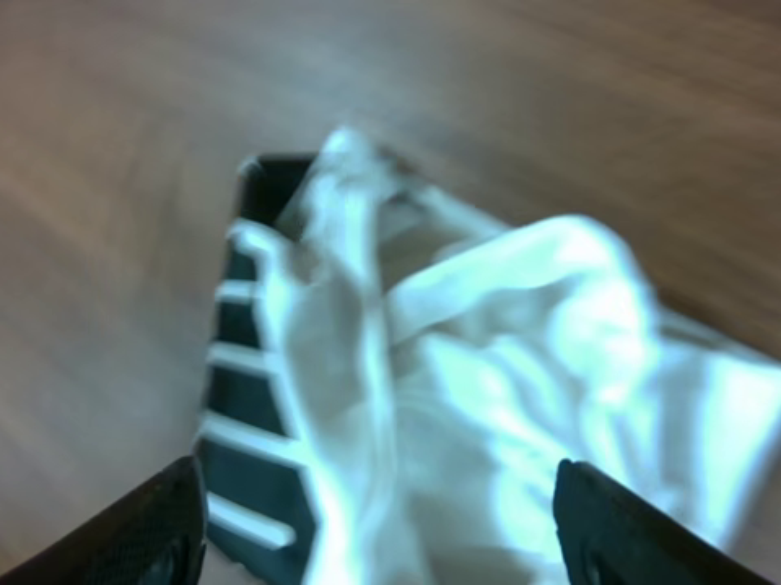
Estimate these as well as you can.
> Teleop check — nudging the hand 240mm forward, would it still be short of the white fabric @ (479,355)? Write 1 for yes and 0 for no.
0
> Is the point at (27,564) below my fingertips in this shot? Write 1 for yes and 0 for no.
1
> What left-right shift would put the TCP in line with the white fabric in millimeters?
32mm right
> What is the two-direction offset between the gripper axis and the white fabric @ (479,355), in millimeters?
32mm right and 34mm down
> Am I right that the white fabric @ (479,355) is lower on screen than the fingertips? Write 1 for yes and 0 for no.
0
